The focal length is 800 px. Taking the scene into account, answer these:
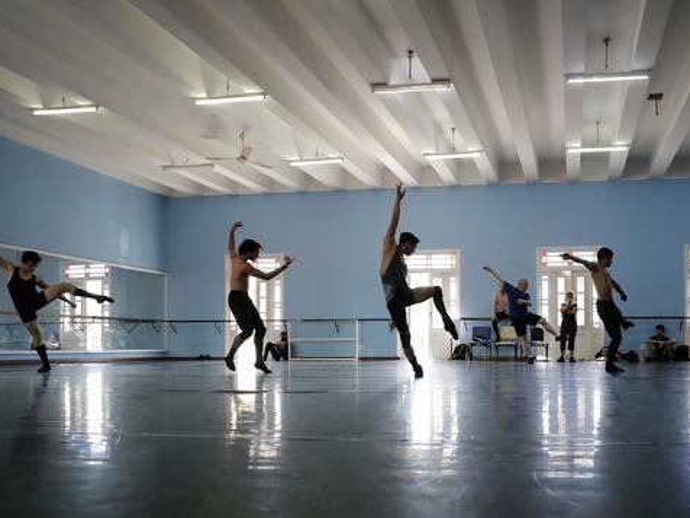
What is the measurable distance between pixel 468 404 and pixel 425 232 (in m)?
17.2

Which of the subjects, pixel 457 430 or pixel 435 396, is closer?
pixel 457 430

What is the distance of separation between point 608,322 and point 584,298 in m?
11.0

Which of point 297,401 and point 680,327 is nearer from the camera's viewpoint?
point 297,401

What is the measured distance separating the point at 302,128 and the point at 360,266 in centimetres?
718

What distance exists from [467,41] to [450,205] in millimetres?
9939

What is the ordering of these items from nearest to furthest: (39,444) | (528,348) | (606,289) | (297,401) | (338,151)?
(39,444) → (297,401) → (606,289) → (528,348) → (338,151)

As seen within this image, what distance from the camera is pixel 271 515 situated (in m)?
1.47

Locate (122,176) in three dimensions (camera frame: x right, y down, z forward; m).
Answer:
(-5.69, -2.12, 20.65)

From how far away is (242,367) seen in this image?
12645mm

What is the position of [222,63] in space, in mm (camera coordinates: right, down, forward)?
(-1757, -2814, 11534)

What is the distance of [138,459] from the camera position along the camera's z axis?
2229 mm

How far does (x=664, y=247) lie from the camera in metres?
19.8

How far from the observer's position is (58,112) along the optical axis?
558 inches

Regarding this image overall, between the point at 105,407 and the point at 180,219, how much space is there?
1941 cm

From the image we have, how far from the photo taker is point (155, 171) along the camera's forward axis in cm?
2022

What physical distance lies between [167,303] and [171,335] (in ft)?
3.12

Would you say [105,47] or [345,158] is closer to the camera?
[105,47]

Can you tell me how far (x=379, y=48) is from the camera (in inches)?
465

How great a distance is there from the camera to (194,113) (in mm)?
15285

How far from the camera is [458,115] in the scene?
14.4 metres

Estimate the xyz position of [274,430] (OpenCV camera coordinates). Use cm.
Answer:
(-26, 64, 297)

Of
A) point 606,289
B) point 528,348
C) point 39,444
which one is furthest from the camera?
point 528,348
